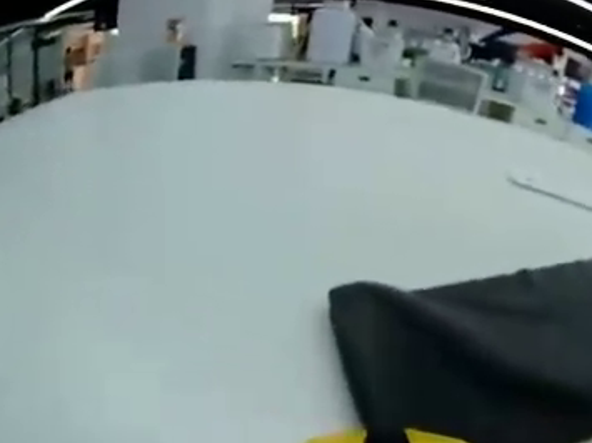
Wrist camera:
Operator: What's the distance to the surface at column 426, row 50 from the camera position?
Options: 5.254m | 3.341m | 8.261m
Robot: 5.254m
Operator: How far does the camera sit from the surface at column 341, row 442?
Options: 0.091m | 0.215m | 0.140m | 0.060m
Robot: 0.091m
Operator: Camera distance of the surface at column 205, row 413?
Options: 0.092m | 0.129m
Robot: 0.129m
